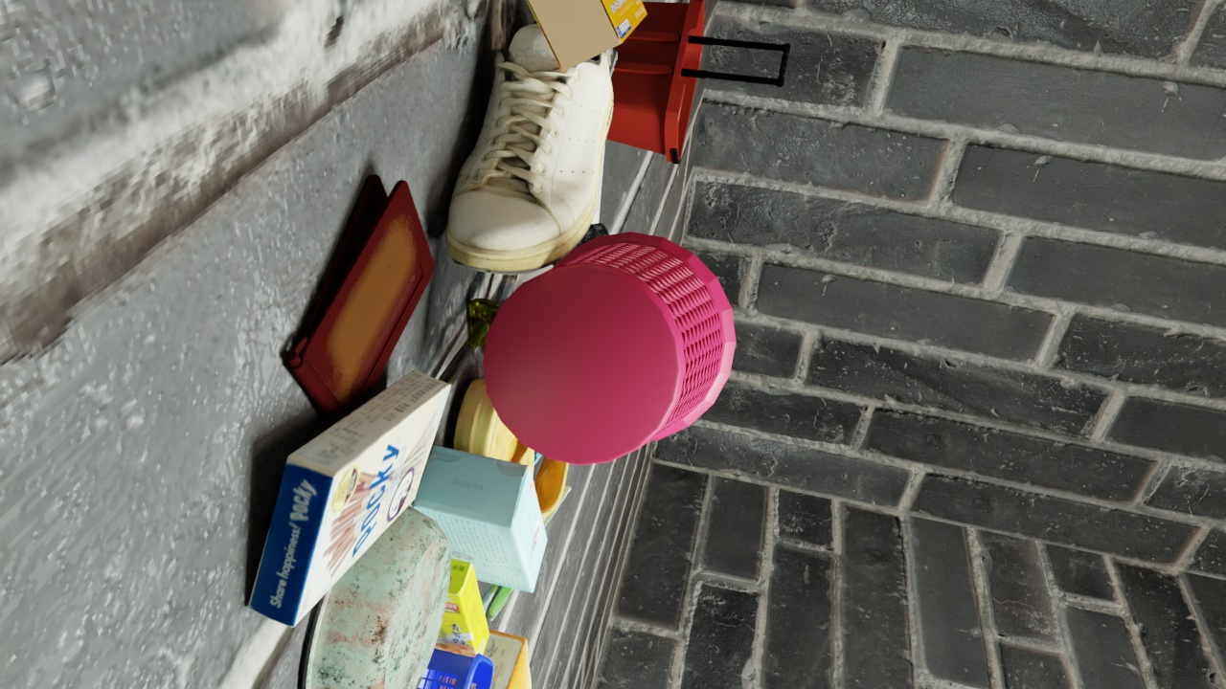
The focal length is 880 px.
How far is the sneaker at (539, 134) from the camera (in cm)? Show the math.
Opposite edges: (540, 28), (463, 265)
Real size across the line of sight ≈ 16.7 cm
Size in pixels = sqrt((540 - 463)^2 + (265 - 28)^2) = 249 px
Distance from the camera = focal length * real size / size in pixels = 880 * 16.7 / 249 = 59.0 cm
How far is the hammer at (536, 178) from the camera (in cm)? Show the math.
Opposite edges: (558, 70), (531, 279)
Real size across the line of sight ≈ 17.5 cm
Size in pixels = sqrt((558 - 531)^2 + (279 - 70)^2) = 211 px
Distance from the camera = focal length * real size / size in pixels = 880 * 17.5 / 211 = 73.0 cm
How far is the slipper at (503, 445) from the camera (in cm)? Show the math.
Opposite edges: (459, 407), (567, 492)
Real size across the line of sight ≈ 12.1 cm
Size in pixels = sqrt((567 - 459)^2 + (492 - 407)^2) = 137 px
Distance from the camera = focal length * real size / size in pixels = 880 * 12.1 / 137 = 77.7 cm
